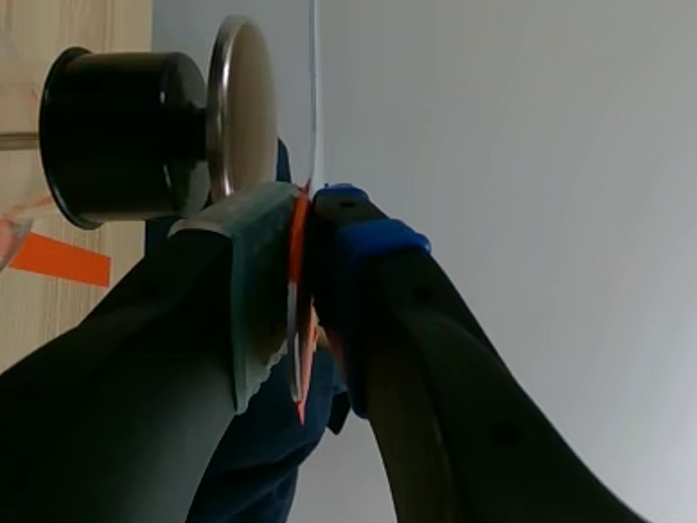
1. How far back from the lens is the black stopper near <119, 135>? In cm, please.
13.7
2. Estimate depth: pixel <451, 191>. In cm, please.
109.5
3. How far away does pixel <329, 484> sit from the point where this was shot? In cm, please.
151.9
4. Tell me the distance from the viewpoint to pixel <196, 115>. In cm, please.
14.5
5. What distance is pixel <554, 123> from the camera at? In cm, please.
102.5
